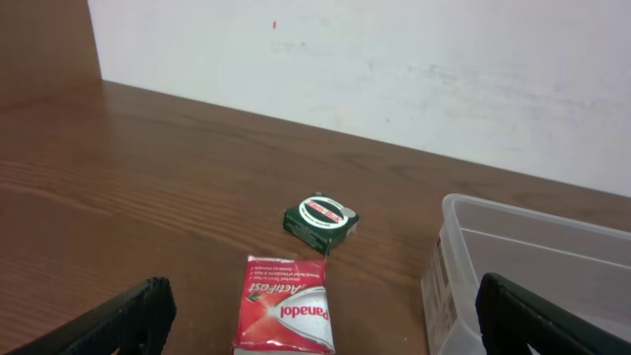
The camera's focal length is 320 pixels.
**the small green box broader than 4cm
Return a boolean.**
True

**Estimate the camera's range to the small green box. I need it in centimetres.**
That's 34cm.

